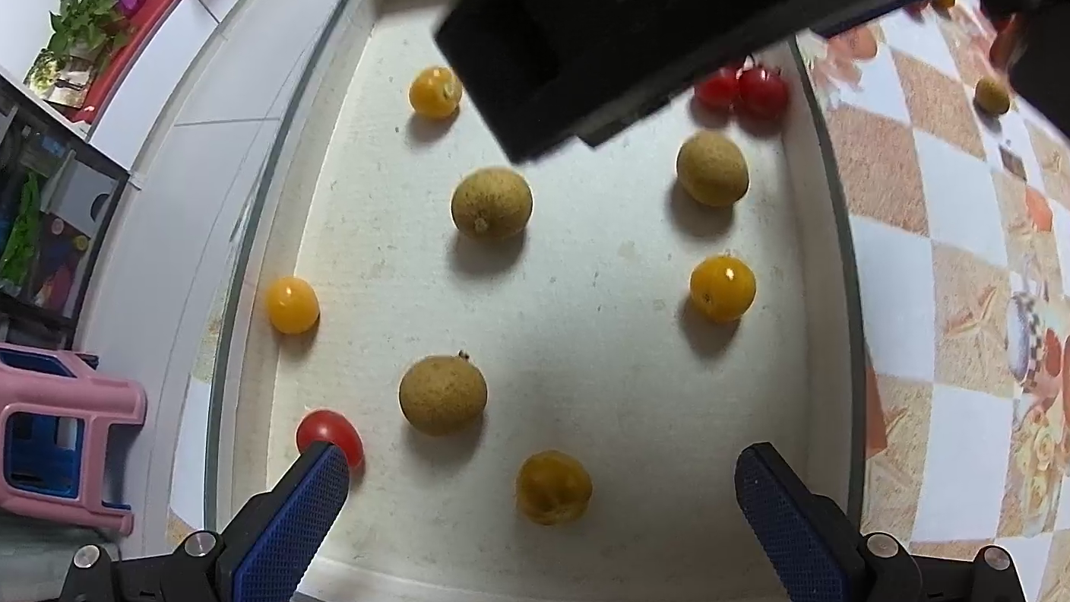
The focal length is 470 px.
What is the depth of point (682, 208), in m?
0.169
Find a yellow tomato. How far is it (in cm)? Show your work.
Position in the image: (723, 282)
Endpoints: (698, 263), (746, 311)
Size in pixels = sqrt((746 - 698)^2 + (311 - 263)^2) = 68 px
Real size: about 2.2 cm
Depth = focal length * real size / size in pixels = 470 * 2.2 / 68 = 15.2 cm
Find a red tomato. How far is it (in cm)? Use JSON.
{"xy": [322, 426], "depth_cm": 14.0}
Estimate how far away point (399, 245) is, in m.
0.174
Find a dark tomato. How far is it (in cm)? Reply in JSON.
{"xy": [719, 90], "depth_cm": 16.8}
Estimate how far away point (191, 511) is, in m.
0.152
